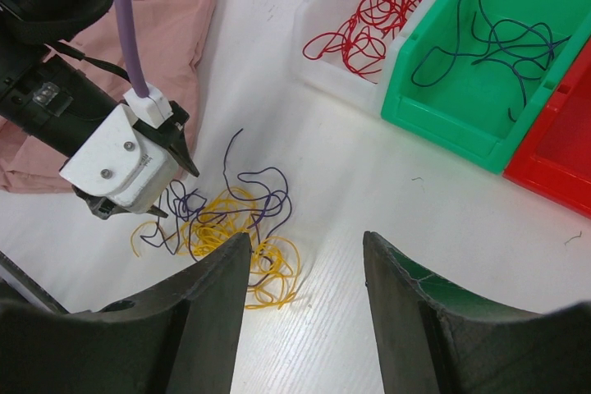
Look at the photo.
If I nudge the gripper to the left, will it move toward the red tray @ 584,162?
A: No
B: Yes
A
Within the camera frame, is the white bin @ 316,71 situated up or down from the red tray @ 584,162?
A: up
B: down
A
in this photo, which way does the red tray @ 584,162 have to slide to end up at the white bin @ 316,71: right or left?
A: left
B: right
A
